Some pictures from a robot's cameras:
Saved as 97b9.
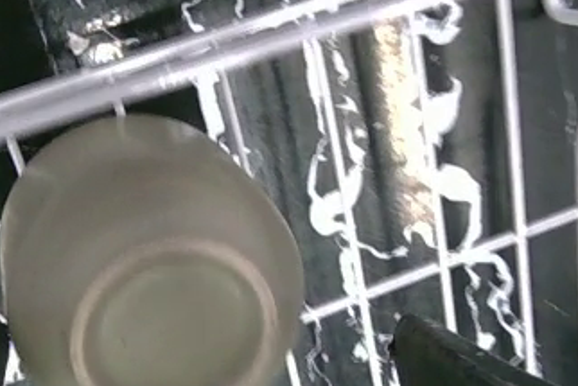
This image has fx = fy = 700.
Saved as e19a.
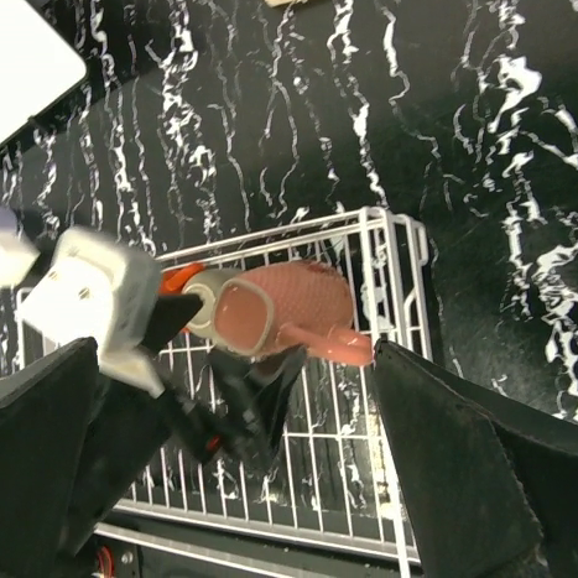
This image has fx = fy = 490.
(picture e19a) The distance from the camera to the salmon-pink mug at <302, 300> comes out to 342 mm.
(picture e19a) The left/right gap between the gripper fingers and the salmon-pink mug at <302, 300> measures 48 mm right.
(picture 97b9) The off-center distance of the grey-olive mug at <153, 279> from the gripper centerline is 9 mm left.
